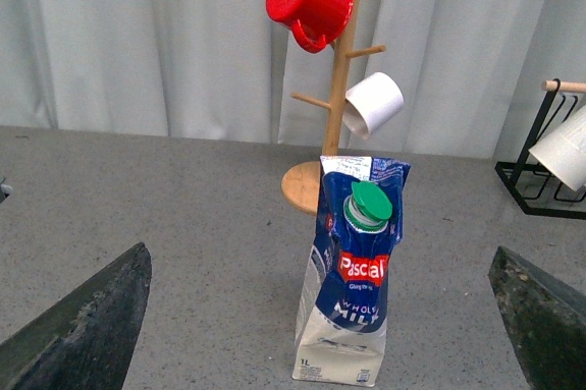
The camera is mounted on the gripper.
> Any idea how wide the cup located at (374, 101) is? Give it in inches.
3.4
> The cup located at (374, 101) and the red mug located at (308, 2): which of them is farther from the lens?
cup
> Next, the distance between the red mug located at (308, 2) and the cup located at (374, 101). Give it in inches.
6.6
